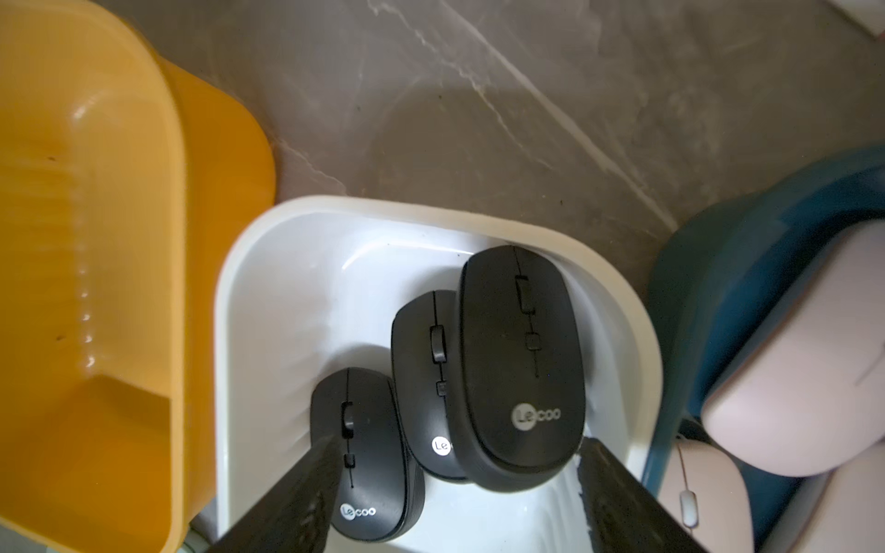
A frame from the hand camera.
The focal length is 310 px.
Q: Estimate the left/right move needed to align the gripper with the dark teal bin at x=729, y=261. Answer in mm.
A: 78 mm to the right
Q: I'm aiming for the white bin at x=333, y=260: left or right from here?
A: left
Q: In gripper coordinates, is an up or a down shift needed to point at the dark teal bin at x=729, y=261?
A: up
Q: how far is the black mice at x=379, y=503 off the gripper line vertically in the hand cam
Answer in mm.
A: 85 mm down
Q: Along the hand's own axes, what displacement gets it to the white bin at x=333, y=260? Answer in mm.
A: 62 mm to the left, 21 mm up, 89 mm forward
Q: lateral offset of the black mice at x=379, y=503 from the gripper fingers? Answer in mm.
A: 37 mm to the left
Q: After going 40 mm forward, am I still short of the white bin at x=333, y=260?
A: yes
